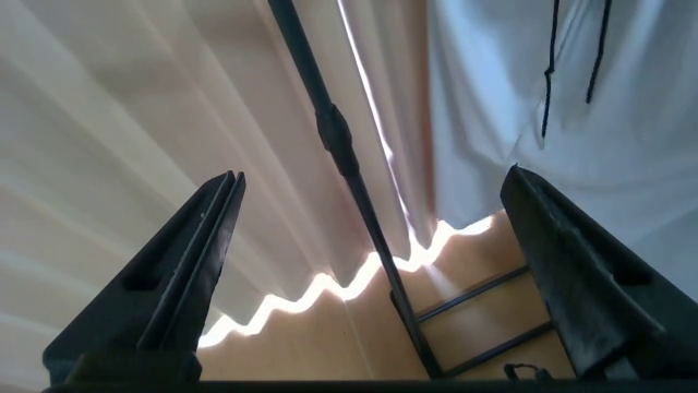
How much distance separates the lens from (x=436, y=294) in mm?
1020

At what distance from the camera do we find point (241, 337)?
43.57 inches

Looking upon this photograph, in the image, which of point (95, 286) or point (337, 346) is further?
point (337, 346)

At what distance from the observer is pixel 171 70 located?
49.9 centimetres

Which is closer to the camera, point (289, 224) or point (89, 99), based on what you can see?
point (89, 99)

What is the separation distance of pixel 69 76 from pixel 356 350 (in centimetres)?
88.3

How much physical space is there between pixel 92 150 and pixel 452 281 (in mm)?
911

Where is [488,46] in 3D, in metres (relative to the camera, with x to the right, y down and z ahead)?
(0.186, -0.195, 0.462)

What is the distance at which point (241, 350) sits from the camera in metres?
1.098

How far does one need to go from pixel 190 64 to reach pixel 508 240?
0.965m

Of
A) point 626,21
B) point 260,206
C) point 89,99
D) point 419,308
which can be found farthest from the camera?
point 419,308

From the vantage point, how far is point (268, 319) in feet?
3.670

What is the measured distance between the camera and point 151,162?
58.1 centimetres

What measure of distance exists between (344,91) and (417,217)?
41.6 centimetres

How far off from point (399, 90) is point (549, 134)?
24.5cm

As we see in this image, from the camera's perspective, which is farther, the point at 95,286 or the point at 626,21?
the point at 95,286

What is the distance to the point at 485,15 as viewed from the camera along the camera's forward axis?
43.9 centimetres

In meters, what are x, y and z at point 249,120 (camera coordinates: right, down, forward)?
(-0.158, -0.123, 0.583)

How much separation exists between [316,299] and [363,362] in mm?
243

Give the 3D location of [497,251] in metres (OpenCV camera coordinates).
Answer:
(0.451, 0.166, 1.049)

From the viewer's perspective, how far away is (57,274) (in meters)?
0.698

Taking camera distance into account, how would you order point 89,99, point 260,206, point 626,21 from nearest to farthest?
point 626,21 → point 89,99 → point 260,206

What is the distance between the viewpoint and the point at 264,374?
3.406 ft
